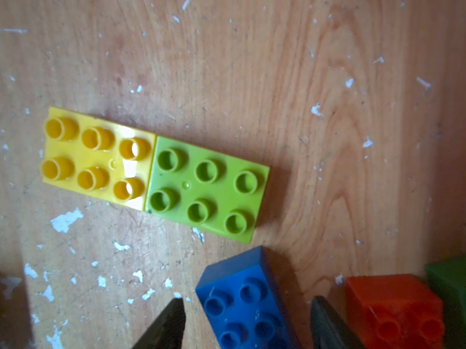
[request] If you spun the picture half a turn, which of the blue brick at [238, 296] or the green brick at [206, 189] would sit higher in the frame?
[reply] The blue brick
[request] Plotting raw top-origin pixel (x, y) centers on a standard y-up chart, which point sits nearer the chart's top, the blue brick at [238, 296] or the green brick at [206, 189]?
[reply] The blue brick
